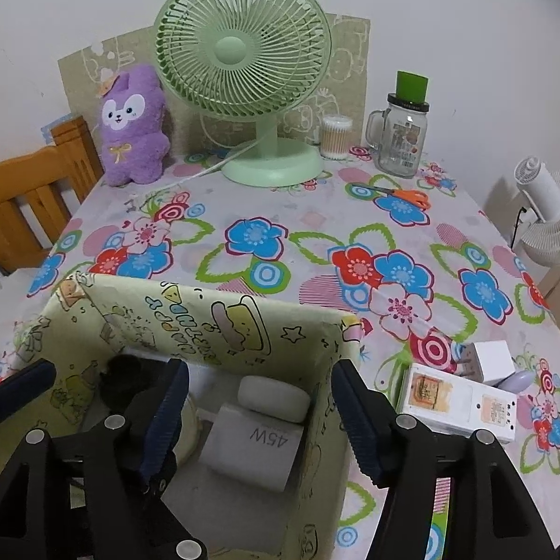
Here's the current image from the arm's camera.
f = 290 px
### Which way should the camera turn, right or left, for the purple plush to still be visible after whatever is at the centre of the current view has left the frame?
left

### If a robot used the purple plush's position as its estimate of where the green desk fan is, which way would that estimate be off in the image, right or left?
left

### Of left or right, which half of the picture lacks the part of the black round holder at 122,374?
right

